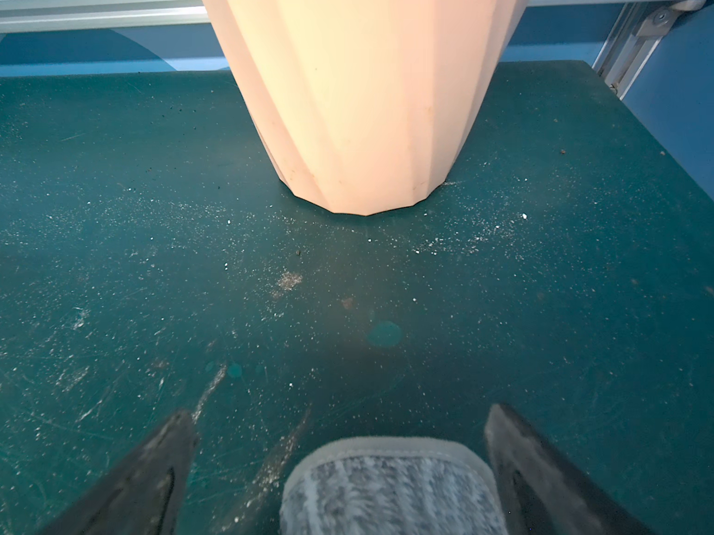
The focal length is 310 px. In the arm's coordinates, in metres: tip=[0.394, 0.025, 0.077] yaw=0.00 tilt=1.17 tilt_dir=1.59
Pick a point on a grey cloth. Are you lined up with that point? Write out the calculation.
Grey cloth: at (390, 494)
Spot straight below the gripper: (347, 453)
Error right in the image ~ 0.015 m
Error up in the image ~ -0.011 m
Image right, in the arm's axes = (cos(yaw), sin(yaw)) = (cos(0.00), sin(0.00)) = (1.000, 0.000)
Image up, in the arm's axes = (-sin(yaw), cos(yaw)) = (0.000, 1.000)
Move = error right * image right + error up * image up = 0.015 * (1.000, 0.000) + (-0.011) * (0.000, 1.000) = (0.015, -0.011) m
Target = tip + move = (0.394, 0.025) + (0.015, -0.011) = (0.409, 0.014) m
Length of the move = sqrt(0.015**2 + (-0.011)**2) = 0.019 m
Lined up (within 0.02 m)? 0.019 < 0.02, so yes
